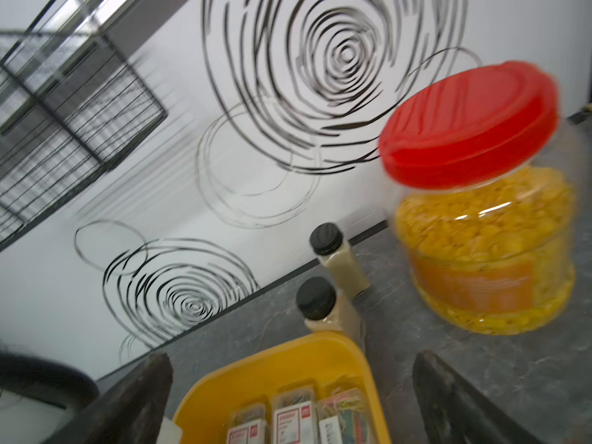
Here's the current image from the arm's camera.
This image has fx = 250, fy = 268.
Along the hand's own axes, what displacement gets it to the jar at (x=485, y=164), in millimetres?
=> Right by 113 millimetres, up by 51 millimetres, forward by 84 millimetres.
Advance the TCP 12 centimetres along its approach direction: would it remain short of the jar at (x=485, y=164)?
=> No.
